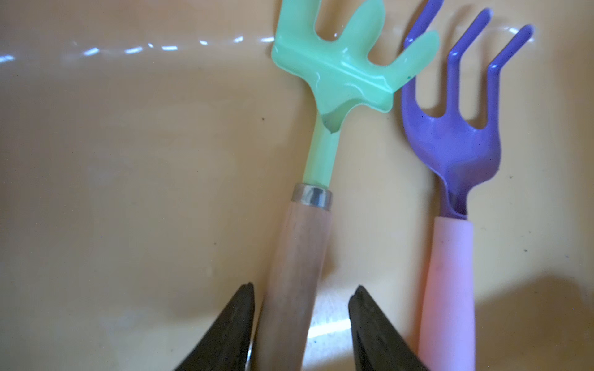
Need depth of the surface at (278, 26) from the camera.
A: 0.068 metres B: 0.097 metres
B
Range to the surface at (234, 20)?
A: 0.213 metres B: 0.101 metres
B
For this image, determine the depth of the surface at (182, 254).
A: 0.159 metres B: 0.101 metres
B
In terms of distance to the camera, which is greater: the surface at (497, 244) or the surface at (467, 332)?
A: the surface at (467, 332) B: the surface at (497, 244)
B
